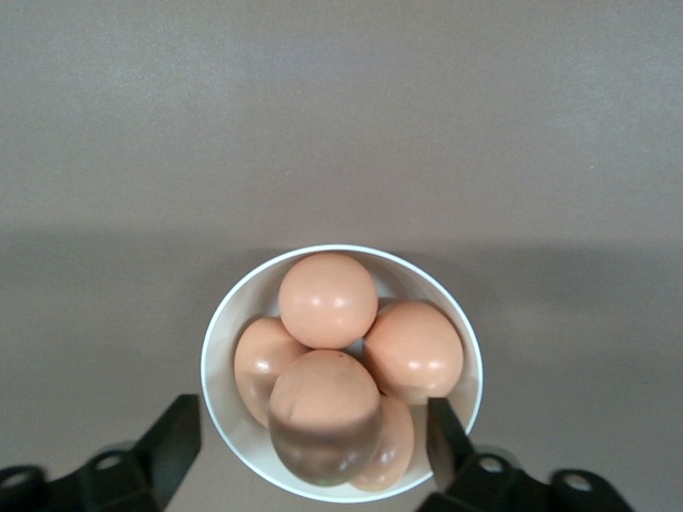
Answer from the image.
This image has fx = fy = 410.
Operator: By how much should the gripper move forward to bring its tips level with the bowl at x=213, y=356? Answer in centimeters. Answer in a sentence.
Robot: For the fingertips to be even with the bowl at x=213, y=356, the arm must advance 2.0 centimeters.
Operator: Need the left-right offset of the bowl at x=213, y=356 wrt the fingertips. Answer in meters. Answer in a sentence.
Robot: Seen from the wrist camera, the bowl at x=213, y=356 is offset from the fingertips by 0.046 meters left.
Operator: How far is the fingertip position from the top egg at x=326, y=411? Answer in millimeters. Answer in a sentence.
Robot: The straight-line distance between the gripper tips and the top egg at x=326, y=411 is 20 millimeters.
